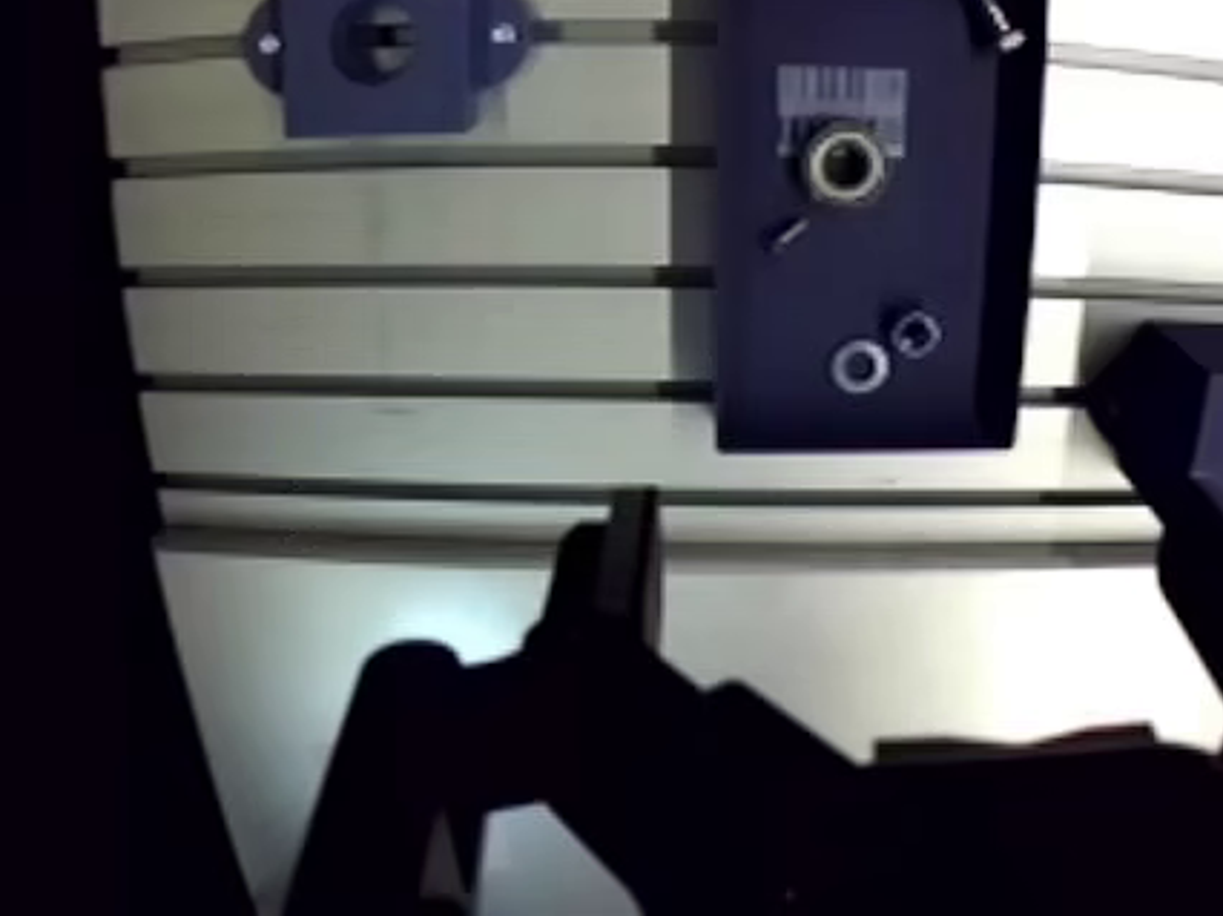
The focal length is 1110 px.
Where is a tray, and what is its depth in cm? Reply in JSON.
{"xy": [762, 383], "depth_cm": 46.3}
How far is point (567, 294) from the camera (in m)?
0.454
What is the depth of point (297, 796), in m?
0.533
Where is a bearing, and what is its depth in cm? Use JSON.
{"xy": [842, 162], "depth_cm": 42.8}
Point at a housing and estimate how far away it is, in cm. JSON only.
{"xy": [386, 41], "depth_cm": 41.3}
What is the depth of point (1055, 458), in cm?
48.5
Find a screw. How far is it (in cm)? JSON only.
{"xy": [1003, 27], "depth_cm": 39.9}
